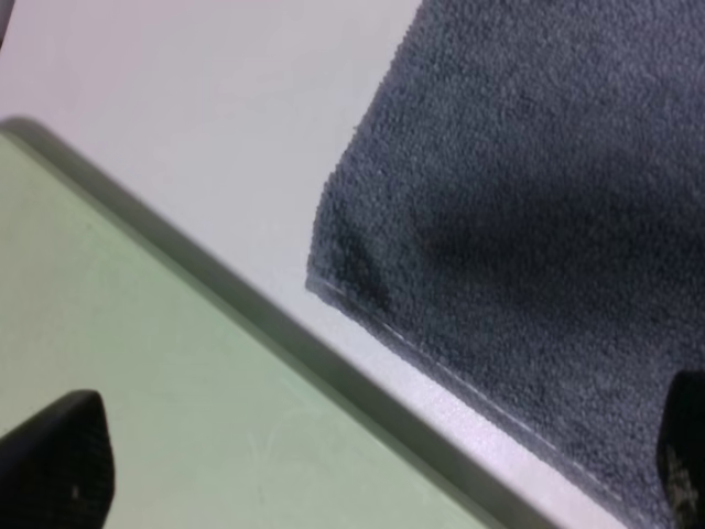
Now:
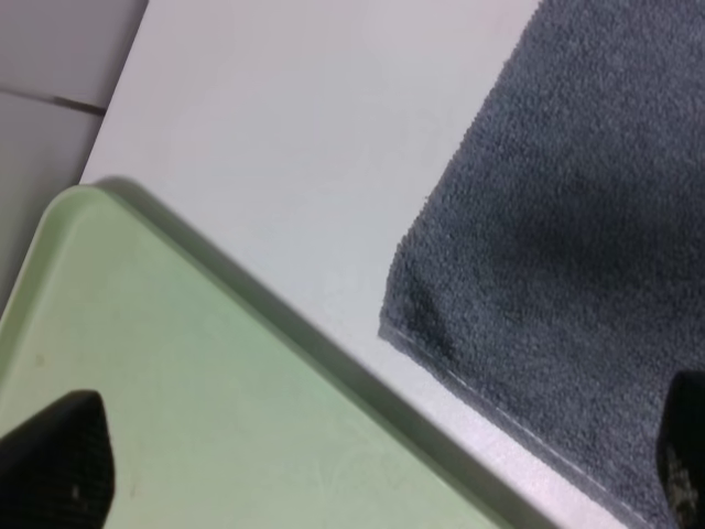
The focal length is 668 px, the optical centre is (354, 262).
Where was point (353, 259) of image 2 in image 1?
[282, 204]
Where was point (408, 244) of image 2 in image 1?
[335, 182]
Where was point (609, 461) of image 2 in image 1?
[559, 417]
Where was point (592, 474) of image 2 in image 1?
[540, 432]
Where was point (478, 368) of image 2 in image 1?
[417, 320]
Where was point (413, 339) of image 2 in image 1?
[343, 291]
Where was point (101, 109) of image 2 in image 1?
out of view
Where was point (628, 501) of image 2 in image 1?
[580, 461]
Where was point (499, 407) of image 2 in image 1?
[440, 362]
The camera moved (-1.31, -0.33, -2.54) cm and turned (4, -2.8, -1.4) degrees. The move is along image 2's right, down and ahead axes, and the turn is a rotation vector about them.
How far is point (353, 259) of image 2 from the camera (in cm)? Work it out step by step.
In image 1: (282, 204)
Lens distortion: small
Corrected for the turn = (282, 204) rotated by (-4, 2.8, 1.4) degrees = (316, 250)
Disparity in x = 316 - 353 = -37 px
Pixels from centre = 316 - 354 = -38 px
Depth = (focal length * move right - pixels from centre * move ahead) / disparity = (668 * (-1.31) - (-38) * (-2.54)) / (-37) = (-875.08 - 96.52) / (-37) = -971.6 / (-37) = 26.3 cm
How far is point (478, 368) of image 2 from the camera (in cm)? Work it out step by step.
In image 1: (417, 320)
Lens distortion: small
Corrected for the turn = (417, 320) rotated by (-4, 2.8, 1.4) degrees = (449, 370)
Disparity in x = 449 - 478 = -29 px
Pixels from centre = 449 - 354 = 95 px
Depth = (focal length * move right - pixels from centre * move ahead) / disparity = (668 * (-1.31) - 95 * (-2.54)) / (-29) = (-875.08 - (-241.3)) / (-29) = -633.78 / (-29) = 21.9 cm
